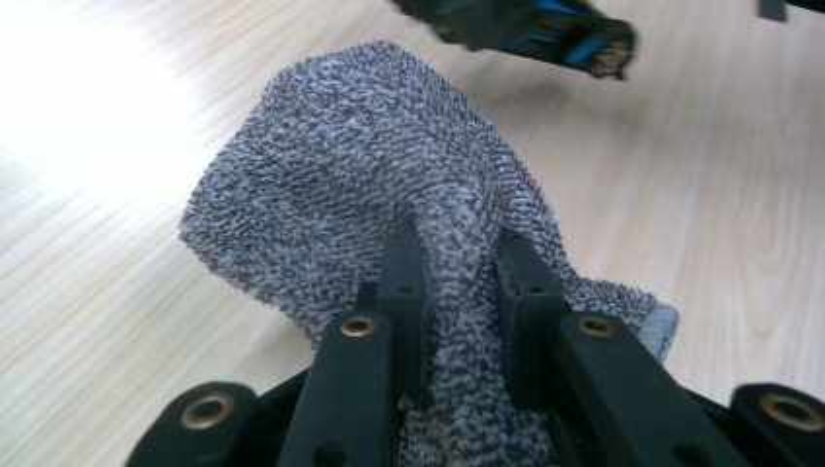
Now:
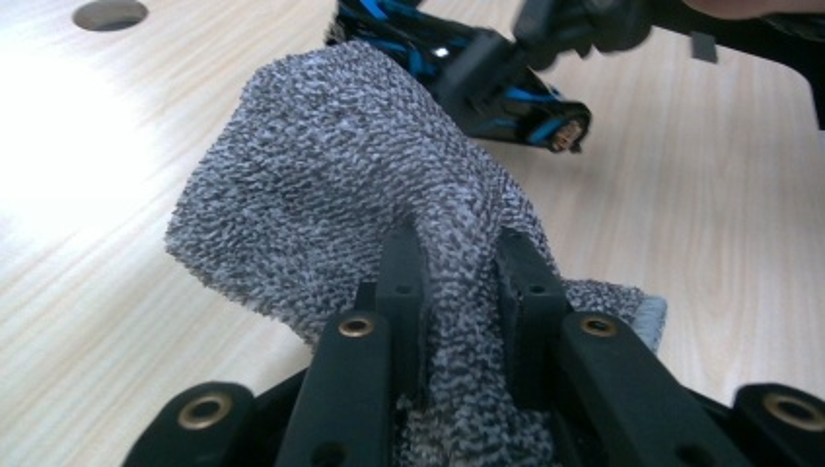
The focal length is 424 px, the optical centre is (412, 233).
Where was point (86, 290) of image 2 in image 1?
[136, 210]
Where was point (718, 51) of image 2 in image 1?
[788, 10]
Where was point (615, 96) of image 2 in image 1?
[668, 53]
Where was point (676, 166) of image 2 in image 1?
[730, 123]
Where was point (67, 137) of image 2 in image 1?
[123, 75]
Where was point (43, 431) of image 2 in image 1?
[97, 327]
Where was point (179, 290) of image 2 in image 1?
hidden
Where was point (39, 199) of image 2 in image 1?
[97, 129]
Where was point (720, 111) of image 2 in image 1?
[786, 70]
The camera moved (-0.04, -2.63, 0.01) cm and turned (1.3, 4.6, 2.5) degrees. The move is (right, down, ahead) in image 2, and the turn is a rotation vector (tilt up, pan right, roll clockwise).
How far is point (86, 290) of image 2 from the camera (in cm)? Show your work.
Match in image 1: (136, 210)
Lens distortion: small
With the camera's turn undone = (136, 210) rotated by (-1.3, -4.6, -2.5) degrees = (84, 232)
Parallax in y = 232 - 290 = -58 px
Pixels from centre = 232 - 233 = -1 px
Depth = (focal length × move down - pixels from centre × move ahead) / parallax = (424 × (-2.63) - (-1) × 0.01) / (-58) = (-1115.12 - (-0.01)) / (-58) = -1115.11 / (-58) = 19.2 cm
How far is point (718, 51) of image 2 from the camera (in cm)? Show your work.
Match in image 1: (788, 10)
Lens distortion: small
With the camera's turn undone = (788, 10) rotated by (-1.3, -4.6, -2.5) degrees = (719, 21)
Parallax in y = 21 - 51 = -30 px
Pixels from centre = 21 - 233 = -212 px
Depth = (focal length × move down - pixels from centre × move ahead) / parallax = (424 × (-2.63) - (-212) × 0.01) / (-30) = (-1115.12 - (-2.12)) / (-30) = -1113 / (-30) = 37.1 cm
